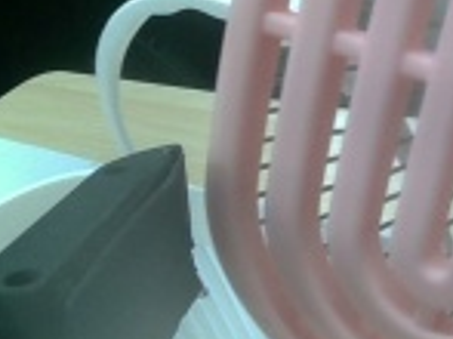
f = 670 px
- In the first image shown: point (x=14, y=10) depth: 58.6 inches
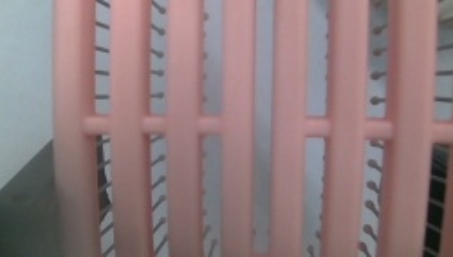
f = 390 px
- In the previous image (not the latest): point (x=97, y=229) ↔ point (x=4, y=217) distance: 4.8 inches
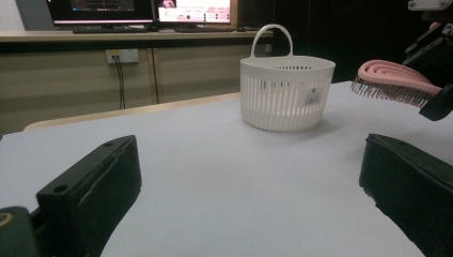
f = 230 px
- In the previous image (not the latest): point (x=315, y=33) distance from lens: 7.1 inches
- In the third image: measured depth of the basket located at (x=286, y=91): 13.4 inches
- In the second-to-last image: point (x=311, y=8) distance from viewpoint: 7.1 inches
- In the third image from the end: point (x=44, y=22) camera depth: 60.1 inches
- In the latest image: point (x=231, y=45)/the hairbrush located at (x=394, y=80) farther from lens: point (x=231, y=45)
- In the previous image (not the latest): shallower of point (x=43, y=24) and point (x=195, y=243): point (x=195, y=243)
